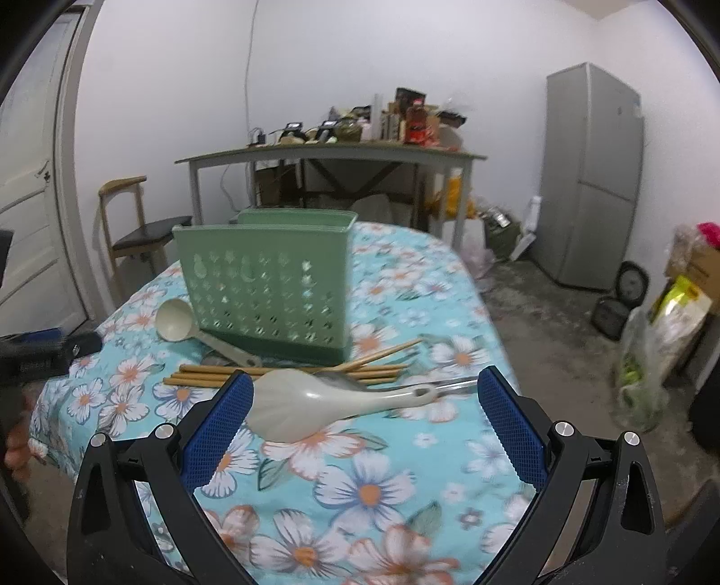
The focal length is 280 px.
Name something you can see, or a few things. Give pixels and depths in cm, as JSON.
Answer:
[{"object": "green perforated utensil holder", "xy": [266, 288], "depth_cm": 23.1}, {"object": "grey table", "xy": [328, 155], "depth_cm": 81.3}, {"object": "flowered tablecloth", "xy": [383, 468], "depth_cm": 17.4}, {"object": "beige ladle", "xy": [179, 324], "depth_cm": 28.7}, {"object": "fridge", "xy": [590, 176], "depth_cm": 115.7}, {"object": "wooden chair", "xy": [154, 233], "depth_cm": 94.9}]

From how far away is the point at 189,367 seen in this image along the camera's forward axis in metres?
0.239

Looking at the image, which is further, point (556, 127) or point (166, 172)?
point (556, 127)

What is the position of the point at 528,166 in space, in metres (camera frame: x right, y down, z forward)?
(1.255, -1.014, 1.727)

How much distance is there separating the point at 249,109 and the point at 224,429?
2.567 metres

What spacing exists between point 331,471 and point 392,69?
7.423 feet

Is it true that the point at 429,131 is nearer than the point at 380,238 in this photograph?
No

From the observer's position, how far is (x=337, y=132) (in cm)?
104.3

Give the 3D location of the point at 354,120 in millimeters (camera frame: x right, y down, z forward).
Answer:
(-60, -773, 1047)

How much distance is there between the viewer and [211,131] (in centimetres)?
151.1

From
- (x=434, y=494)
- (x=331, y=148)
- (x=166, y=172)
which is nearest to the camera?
(x=434, y=494)

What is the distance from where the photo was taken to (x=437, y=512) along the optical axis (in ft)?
0.474

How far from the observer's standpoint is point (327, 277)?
0.222 metres

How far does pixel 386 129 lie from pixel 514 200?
133.6 cm

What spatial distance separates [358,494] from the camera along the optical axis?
0.156 metres

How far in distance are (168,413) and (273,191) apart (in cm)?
162.4

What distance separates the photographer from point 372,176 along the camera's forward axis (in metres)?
1.687

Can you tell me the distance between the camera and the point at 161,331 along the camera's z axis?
0.278 m
